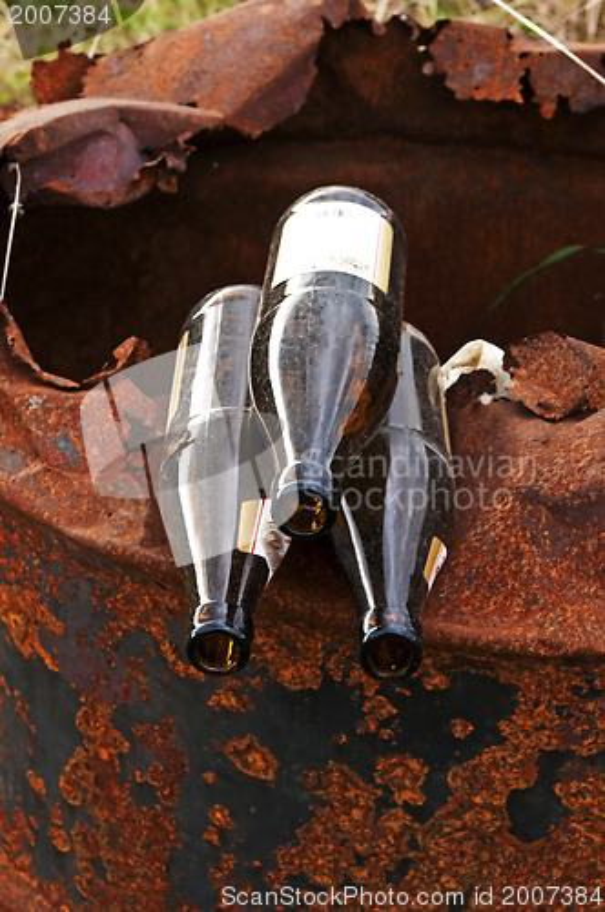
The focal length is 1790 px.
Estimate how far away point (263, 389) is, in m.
1.069
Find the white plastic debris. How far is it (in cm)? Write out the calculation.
Location: (478, 362)
Endpoints: (452, 356), (511, 382)
Span in the image = sqrt((511 - 452)^2 + (382 - 356)^2) = 64 px
Real span: about 4.5 cm
Distance from the camera = focal length * real span / span in the image = 1790 * 4.5 / 64 = 125.9 cm
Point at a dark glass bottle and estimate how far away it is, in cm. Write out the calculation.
Location: (217, 482)
Endpoints: (217, 292), (225, 672)
Span in the image = sqrt((225 - 217)^2 + (672 - 292)^2) = 380 px
Real span: about 23.2 cm
Distance from the camera = focal length * real span / span in the image = 1790 * 23.2 / 380 = 109.3 cm
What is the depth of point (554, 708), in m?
1.144
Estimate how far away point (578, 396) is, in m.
1.212
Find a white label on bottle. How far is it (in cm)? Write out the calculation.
Location: (336, 243)
Endpoints: (281, 241), (392, 243)
Span in the image = sqrt((392 - 281)^2 + (243 - 241)^2) = 111 px
Real span: about 7.0 cm
Distance from the camera = focal length * real span / span in the image = 1790 * 7.0 / 111 = 112.9 cm
